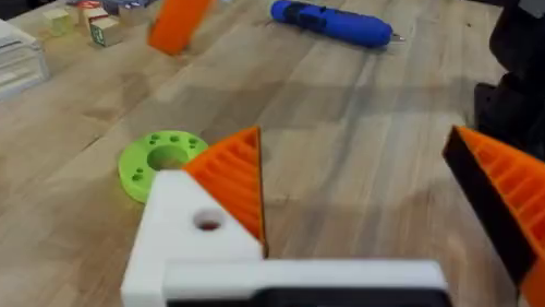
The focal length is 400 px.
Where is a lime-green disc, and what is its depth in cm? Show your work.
Pixel: (159, 152)
Edges: (122, 186), (184, 132)
Apparent span = √((184 - 122)² + (186 - 132)²) = 82 px
Physical span ≈ 8.3 cm
Depth = focal length · physical span / apparent span = 400 · 8.3 / 82 = 40.5 cm
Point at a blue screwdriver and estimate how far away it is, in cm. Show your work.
Pixel: (360, 30)
Edges: (271, 5), (400, 40)
Apparent span = √((400 - 271)² + (40 - 5)²) = 134 px
Physical span ≈ 22.7 cm
Depth = focal length · physical span / apparent span = 400 · 22.7 / 134 = 67.8 cm
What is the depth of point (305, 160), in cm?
41.9
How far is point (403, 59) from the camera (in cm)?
62.0
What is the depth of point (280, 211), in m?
0.36
